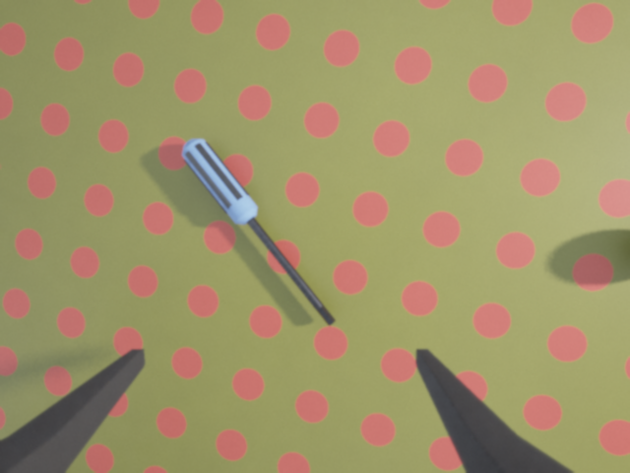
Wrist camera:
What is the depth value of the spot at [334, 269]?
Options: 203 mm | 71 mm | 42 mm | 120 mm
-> 203 mm
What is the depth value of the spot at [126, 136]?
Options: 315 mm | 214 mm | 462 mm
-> 214 mm
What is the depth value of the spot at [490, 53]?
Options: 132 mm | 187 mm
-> 187 mm
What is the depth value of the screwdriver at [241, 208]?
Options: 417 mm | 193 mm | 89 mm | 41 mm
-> 193 mm
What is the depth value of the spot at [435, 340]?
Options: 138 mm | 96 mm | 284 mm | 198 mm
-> 198 mm
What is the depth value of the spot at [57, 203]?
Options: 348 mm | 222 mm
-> 222 mm
